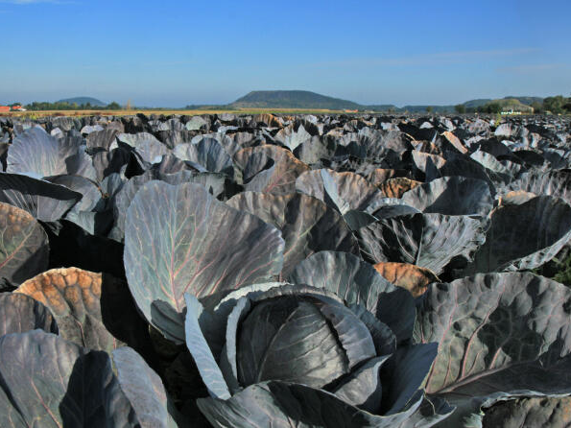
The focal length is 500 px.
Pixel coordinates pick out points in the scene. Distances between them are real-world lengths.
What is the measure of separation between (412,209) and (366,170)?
4.63 feet

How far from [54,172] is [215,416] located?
184cm

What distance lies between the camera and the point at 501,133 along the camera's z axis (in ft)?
20.0

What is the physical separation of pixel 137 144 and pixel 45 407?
2.02 metres

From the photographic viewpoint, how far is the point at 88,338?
1.04 meters

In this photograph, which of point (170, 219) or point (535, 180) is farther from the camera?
point (535, 180)

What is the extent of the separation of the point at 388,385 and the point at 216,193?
1090mm

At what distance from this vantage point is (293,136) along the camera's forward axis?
4.08m

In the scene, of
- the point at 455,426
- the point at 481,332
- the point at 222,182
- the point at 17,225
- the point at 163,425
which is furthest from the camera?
the point at 222,182

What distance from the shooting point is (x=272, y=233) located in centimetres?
108

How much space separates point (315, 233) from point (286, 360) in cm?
45

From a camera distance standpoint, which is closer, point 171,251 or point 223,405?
point 223,405

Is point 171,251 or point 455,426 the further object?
point 171,251

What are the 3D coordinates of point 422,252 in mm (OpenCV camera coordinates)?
(410, 116, 1459)

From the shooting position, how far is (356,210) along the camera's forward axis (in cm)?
149

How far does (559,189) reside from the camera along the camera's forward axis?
2116mm

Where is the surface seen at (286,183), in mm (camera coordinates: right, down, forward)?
(10, -128, 2167)

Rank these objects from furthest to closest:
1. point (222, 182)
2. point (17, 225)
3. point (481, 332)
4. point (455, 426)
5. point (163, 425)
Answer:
point (222, 182) > point (17, 225) > point (481, 332) > point (455, 426) > point (163, 425)

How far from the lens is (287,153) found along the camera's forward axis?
7.64 ft

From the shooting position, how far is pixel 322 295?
0.83 metres

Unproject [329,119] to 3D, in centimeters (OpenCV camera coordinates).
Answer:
(106, -223, 1186)

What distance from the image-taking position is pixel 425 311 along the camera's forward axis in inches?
40.8

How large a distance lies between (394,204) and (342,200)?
281 mm
